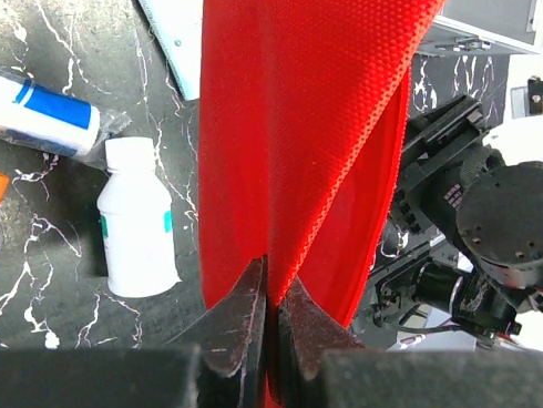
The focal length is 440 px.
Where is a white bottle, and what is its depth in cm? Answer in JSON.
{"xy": [134, 202], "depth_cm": 26.6}
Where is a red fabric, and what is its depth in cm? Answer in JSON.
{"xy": [314, 30], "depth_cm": 9.3}
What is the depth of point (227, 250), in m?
0.161
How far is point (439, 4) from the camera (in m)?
0.077
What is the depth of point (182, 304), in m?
0.355
